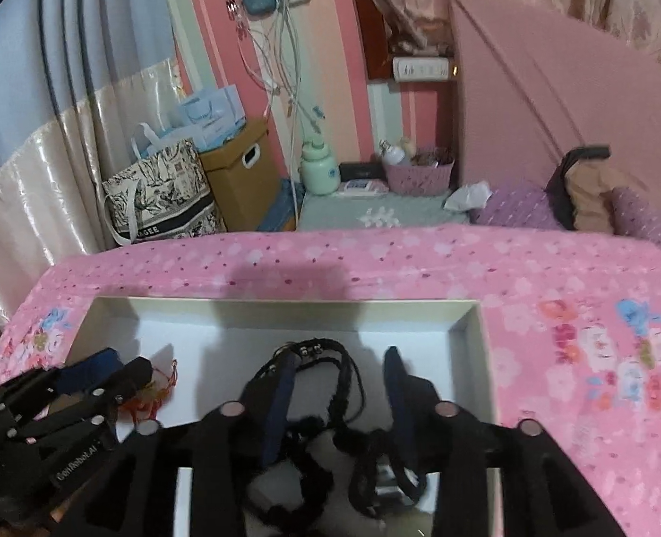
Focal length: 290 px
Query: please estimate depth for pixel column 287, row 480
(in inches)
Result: 4.9 in
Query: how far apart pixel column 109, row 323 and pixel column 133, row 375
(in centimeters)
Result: 14.1 cm
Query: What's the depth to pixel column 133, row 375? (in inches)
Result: 5.4 in
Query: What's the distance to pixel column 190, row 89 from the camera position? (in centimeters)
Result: 72.0 cm
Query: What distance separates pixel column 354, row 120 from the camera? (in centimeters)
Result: 76.6 cm
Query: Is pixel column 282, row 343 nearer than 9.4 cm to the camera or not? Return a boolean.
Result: false
